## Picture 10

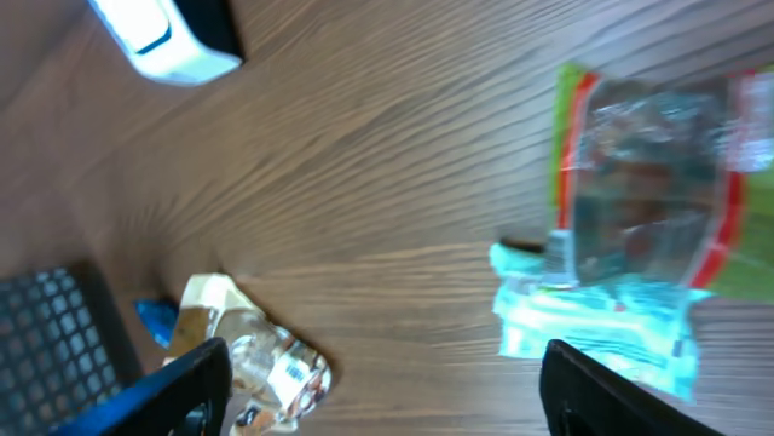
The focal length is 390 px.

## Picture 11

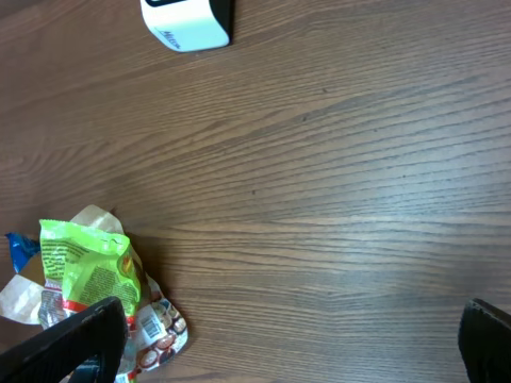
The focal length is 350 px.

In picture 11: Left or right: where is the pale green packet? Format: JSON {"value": "left"}
